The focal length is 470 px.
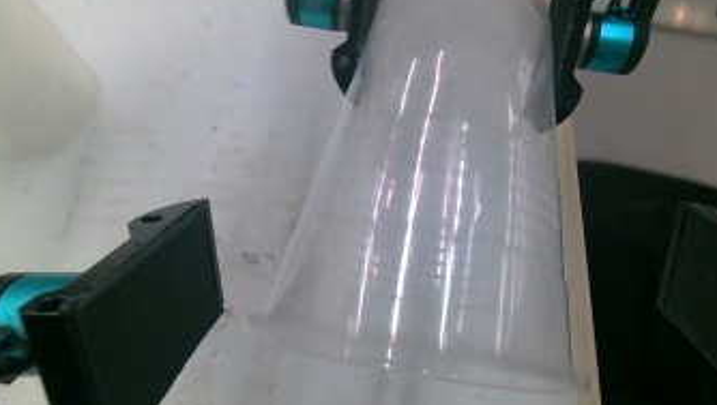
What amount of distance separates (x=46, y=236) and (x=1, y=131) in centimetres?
5.8

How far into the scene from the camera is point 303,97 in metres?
0.28

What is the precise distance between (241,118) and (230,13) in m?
0.09

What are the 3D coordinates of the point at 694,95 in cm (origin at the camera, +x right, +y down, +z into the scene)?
(80.5, -25.8, 105.0)

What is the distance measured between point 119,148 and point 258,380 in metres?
0.15

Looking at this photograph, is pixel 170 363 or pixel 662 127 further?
pixel 662 127

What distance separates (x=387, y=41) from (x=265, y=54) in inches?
8.13

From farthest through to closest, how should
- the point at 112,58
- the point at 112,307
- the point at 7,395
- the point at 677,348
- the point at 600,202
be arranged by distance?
1. the point at 600,202
2. the point at 677,348
3. the point at 112,58
4. the point at 7,395
5. the point at 112,307

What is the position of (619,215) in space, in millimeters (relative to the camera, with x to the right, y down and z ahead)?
(230, 11, 392)

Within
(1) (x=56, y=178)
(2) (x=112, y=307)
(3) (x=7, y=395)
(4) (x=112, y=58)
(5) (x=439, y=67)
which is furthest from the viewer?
(4) (x=112, y=58)

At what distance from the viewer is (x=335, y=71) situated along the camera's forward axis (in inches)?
5.00

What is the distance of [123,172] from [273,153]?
0.08 meters

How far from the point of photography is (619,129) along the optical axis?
1.01 m

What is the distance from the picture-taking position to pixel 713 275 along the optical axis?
0.08 m

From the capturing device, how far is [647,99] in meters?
1.05

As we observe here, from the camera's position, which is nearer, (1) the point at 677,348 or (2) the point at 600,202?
(1) the point at 677,348

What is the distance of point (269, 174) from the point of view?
26.3 centimetres

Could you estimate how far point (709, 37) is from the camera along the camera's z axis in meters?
1.13

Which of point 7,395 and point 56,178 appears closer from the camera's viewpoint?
point 7,395

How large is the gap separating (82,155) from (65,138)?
1.3 cm

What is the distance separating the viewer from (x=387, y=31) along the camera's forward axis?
0.372ft

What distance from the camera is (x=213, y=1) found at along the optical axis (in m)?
0.32

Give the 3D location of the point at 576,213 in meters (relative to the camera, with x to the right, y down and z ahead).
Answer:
(0.120, 0.006, 0.247)
